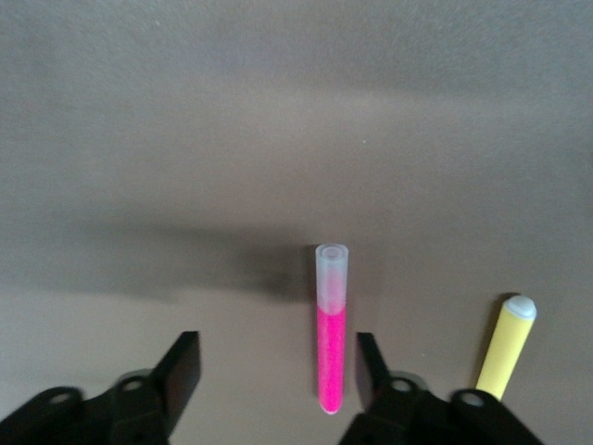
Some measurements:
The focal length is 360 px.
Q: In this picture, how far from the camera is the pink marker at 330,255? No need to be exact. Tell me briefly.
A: Along the camera's viewing axis, the pink marker at 330,255 is 18 centimetres out.
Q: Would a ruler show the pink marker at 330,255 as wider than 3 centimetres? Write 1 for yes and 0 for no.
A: 0
